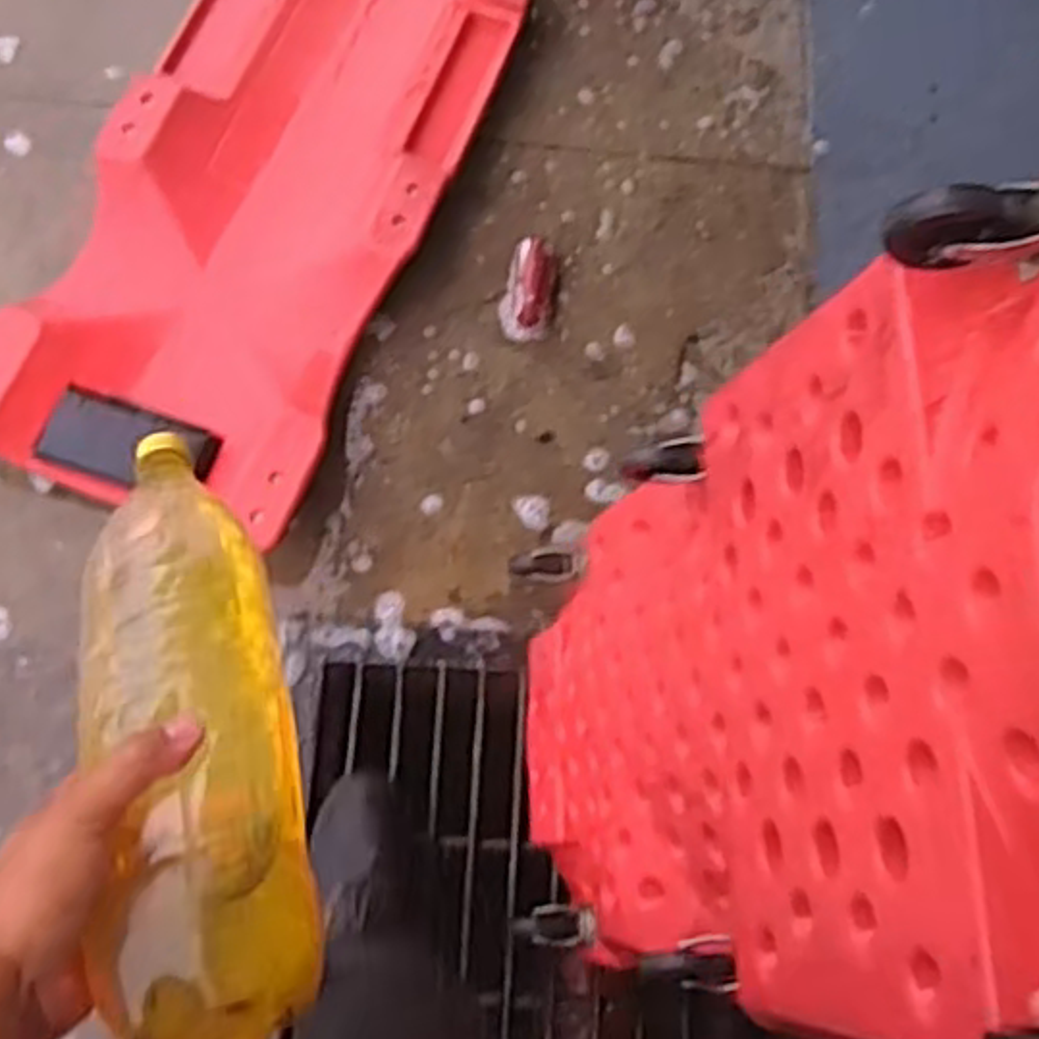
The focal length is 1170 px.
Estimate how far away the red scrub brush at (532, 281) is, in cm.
162.8
